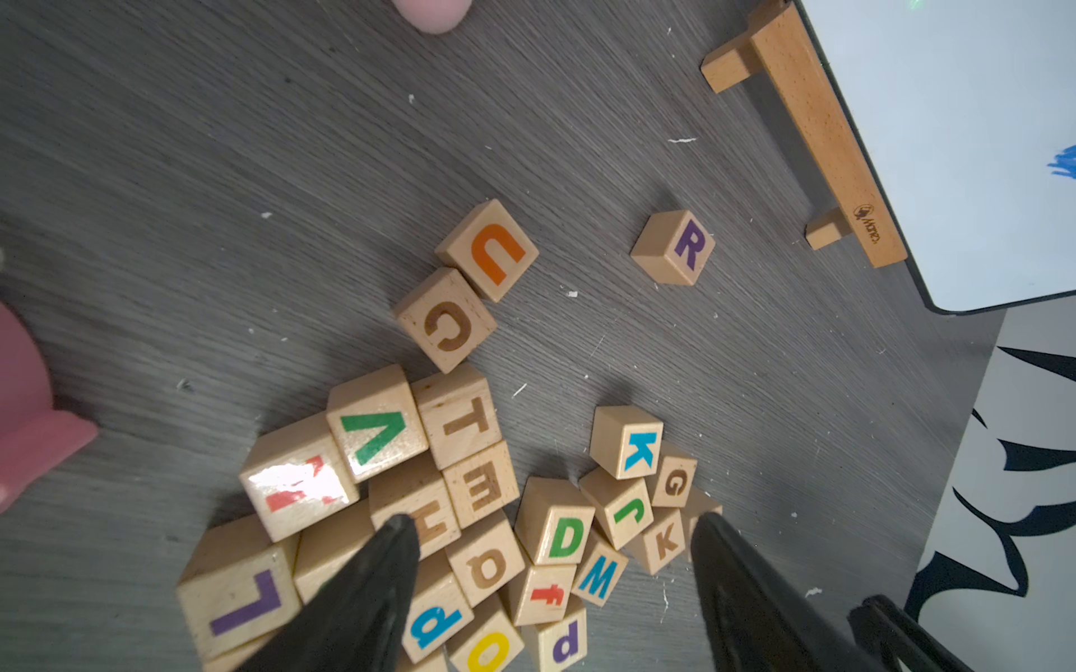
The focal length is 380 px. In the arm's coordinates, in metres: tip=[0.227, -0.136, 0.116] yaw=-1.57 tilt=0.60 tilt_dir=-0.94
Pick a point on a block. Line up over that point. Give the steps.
Block: pixel (237, 596)
Spot straight below the gripper: (462, 432)
Gap right in the picture ≈ -0.079 m
Gap up in the picture ≈ -0.040 m
Picture right, in the arm's axes = (cos(yaw), sin(yaw)) = (cos(-1.57), sin(-1.57)) = (0.001, -1.000)
Picture up, in the arm's axes = (-sin(yaw), cos(yaw)) = (1.000, 0.001)
Move = gap right * picture right + gap up * picture up = -0.079 * (0.001, -1.000) + (-0.040) * (1.000, 0.001) = (-0.040, 0.079) m
New position = tip + move = (0.227, -0.136) + (-0.040, 0.079) = (0.187, -0.057) m
Length of the move = sqrt((-0.040)^2 + 0.079^2) = 0.089 m
Lined up already (within 0.02 m)? 0.089 >= 0.02, so no
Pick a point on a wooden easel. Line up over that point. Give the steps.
Wooden easel: pixel (775, 47)
Spot straight below the gripper: (462, 432)
Gap right in the picture ≈ 0.157 m
Gap up in the picture ≈ 0.168 m
Picture right, in the arm's axes = (cos(yaw), sin(yaw)) = (cos(-1.57), sin(-1.57)) = (0.001, -1.000)
Picture up, in the arm's axes = (-sin(yaw), cos(yaw)) = (1.000, 0.001)
Move = gap right * picture right + gap up * picture up = 0.157 * (0.001, -1.000) + 0.168 * (1.000, 0.001) = (0.168, -0.157) m
New position = tip + move = (0.227, -0.136) + (0.168, -0.157) = (0.395, -0.293) m
Length of the move = sqrt(0.168^2 + (-0.157)^2) = 0.230 m
Lined up already (within 0.02 m)? 0.230 >= 0.02, so no
